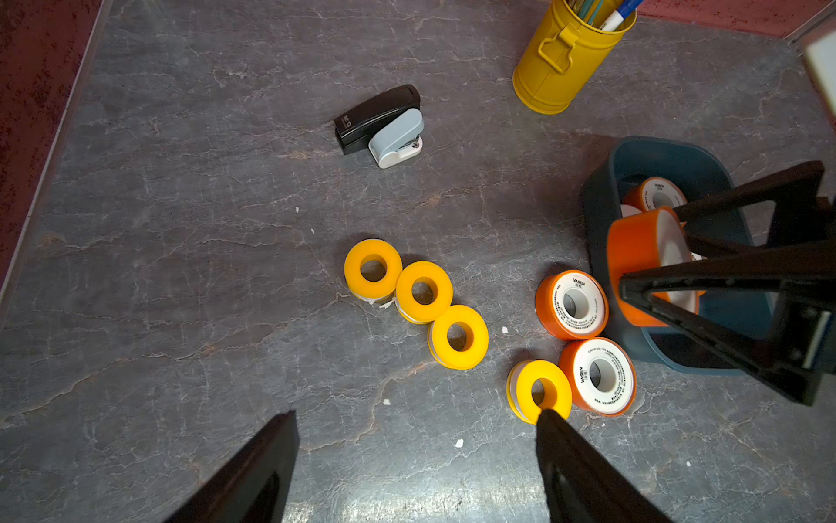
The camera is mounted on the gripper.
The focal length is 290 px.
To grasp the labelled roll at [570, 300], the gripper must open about 7.8 centimeters.
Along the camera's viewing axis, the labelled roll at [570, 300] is 34.4 centimeters out.
